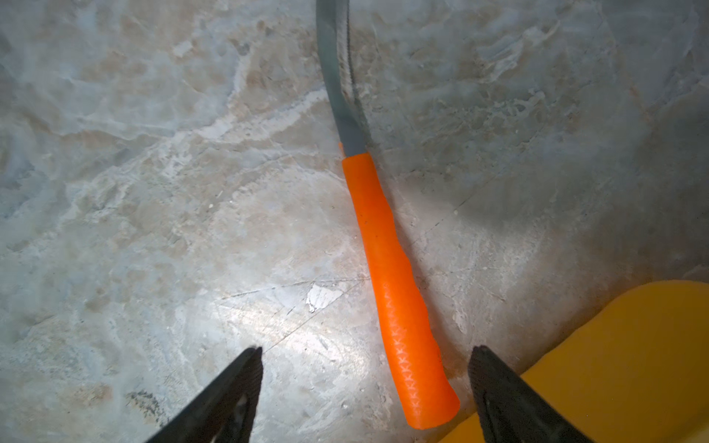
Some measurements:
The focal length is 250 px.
pre-approach fingertip alignment for the yellow tray at column 614, row 364 (centimeters; use signs: + is right and up): [11.1, -1.5]
hand lateral shift for the loose orange-handled sickle at column 395, row 287 (centimeters; count right as positive): 1.8
